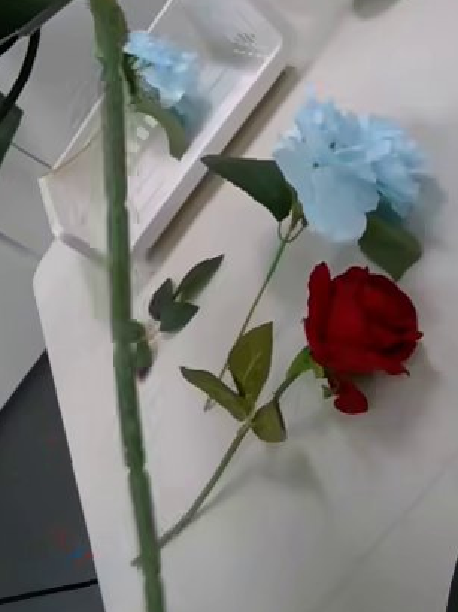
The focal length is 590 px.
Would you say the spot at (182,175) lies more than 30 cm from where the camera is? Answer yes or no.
yes
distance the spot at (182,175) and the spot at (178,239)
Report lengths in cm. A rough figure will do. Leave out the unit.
8
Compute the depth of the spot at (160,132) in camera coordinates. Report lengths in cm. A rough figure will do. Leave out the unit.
90
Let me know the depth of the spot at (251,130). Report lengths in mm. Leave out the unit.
709
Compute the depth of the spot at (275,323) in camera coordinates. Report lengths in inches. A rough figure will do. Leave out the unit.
20
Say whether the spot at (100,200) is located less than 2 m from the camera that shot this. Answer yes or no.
yes
